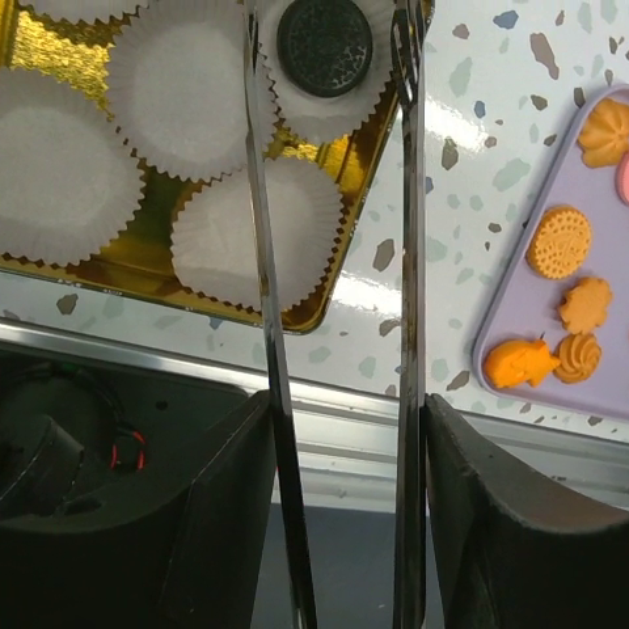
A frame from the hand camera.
Question: I want to add a text label beside the orange flower cookie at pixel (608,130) on its side away from the gripper. Should it go to the left or right of the orange flower cookie?
Answer: right

Question: In a selfie-style mirrored version of this photo, is the orange flower cookie on the right side?
Answer: no

